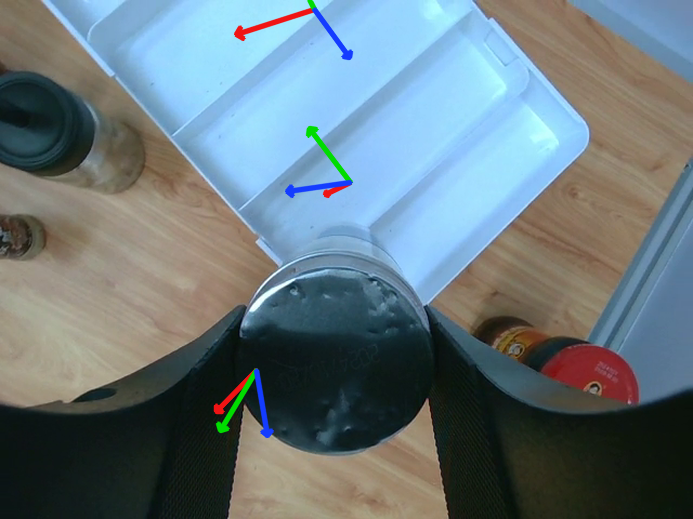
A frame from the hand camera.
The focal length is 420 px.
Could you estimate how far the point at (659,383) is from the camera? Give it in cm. 38.1 centimetres
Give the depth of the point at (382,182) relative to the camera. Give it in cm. 38.0 centimetres
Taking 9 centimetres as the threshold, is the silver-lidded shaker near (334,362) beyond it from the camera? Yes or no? yes
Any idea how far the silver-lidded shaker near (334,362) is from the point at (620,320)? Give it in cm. 44.2 centimetres
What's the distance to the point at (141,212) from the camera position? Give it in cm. 37.0 centimetres
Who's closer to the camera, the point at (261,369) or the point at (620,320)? the point at (261,369)
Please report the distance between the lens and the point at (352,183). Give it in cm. 37.8 centimetres
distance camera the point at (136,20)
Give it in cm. 34.9 centimetres
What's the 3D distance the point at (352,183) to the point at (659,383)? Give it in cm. 33.7 centimetres
